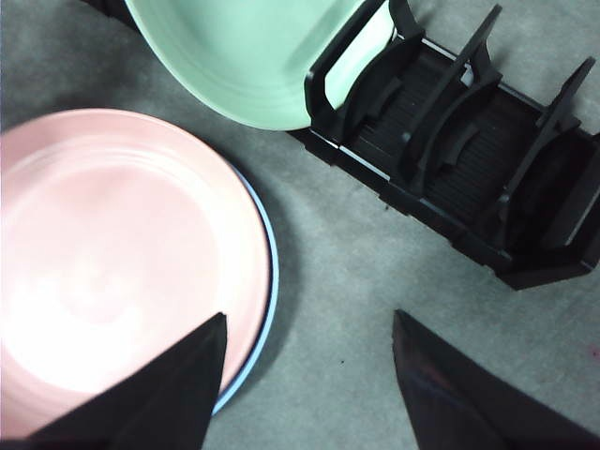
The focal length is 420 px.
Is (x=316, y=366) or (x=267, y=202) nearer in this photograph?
(x=316, y=366)

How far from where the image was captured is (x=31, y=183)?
275 mm

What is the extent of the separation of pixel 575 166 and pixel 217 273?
24.5cm

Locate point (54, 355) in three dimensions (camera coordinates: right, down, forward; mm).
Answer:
(-154, 80, 258)

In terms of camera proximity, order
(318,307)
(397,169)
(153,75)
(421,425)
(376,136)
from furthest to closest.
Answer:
(153,75) > (376,136) > (318,307) > (397,169) > (421,425)

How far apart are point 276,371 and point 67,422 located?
0.663 feet

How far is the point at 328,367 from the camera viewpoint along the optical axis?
0.867 ft

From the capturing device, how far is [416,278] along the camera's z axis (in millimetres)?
278

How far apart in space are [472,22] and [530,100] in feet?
0.28

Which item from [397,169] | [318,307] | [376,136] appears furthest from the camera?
[376,136]

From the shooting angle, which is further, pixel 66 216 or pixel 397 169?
pixel 66 216

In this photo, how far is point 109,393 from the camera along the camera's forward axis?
8.0 cm

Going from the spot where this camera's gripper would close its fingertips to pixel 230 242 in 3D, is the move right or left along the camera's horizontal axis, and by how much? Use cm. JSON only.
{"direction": "left", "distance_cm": 5.1}

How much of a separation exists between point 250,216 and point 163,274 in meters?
0.07

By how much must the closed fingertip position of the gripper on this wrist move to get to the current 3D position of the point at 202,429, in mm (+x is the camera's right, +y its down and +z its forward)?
(-26, 20, -21)

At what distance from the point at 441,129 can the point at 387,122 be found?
44 mm

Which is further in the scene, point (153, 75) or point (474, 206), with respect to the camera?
point (153, 75)

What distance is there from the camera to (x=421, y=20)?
328 millimetres

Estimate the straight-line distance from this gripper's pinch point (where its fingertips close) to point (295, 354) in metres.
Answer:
0.15

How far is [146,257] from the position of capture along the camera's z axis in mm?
276

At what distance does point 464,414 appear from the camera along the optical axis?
0.07 meters

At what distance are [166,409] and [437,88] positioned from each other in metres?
0.21

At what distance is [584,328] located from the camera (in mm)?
270

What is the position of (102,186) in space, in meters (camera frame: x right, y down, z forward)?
(-0.137, -0.025, 0.285)

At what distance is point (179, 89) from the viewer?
31.4 cm

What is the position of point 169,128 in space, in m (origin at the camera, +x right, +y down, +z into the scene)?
(-0.088, -0.060, 0.269)

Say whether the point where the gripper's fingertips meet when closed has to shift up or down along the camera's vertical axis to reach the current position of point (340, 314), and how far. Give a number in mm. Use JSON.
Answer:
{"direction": "down", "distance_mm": 29}
